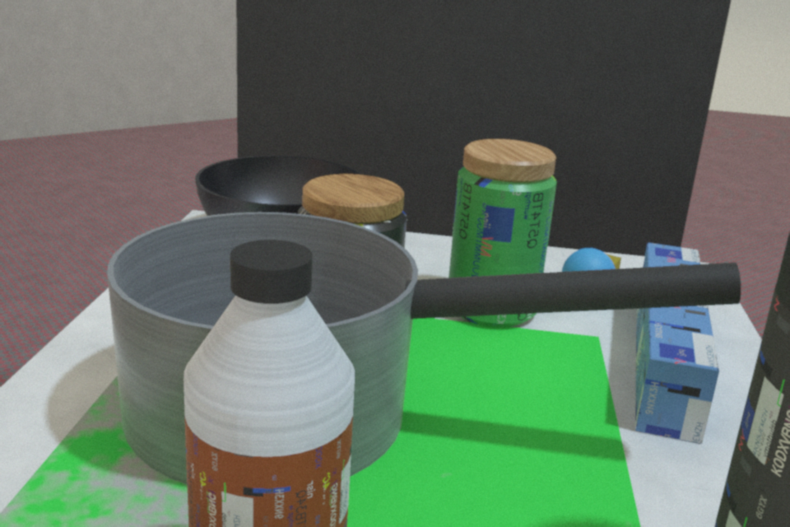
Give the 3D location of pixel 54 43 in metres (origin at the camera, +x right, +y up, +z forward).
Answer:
(-1.316, 0.852, 3.316)

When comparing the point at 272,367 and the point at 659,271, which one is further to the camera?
the point at 659,271

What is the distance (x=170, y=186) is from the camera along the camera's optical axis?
9.599 ft

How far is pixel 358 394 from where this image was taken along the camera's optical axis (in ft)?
1.44

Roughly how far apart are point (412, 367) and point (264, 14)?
0.53 m

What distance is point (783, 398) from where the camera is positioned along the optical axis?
1.046 ft

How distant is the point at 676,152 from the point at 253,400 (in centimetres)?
75.1

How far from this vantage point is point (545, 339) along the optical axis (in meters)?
0.62

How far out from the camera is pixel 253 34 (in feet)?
3.12

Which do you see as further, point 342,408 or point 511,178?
point 511,178

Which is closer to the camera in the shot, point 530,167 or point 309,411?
point 309,411

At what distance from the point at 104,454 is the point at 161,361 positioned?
83mm

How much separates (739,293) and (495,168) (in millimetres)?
206

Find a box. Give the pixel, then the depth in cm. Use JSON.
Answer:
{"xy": [674, 361], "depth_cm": 49.7}

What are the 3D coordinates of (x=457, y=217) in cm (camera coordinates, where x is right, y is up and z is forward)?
(4.5, 3.3, 62.6)

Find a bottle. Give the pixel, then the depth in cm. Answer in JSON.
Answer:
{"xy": [269, 403], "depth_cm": 30.4}

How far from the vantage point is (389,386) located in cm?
46.1

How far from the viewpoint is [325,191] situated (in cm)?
60.5

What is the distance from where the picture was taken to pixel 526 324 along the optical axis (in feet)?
2.12
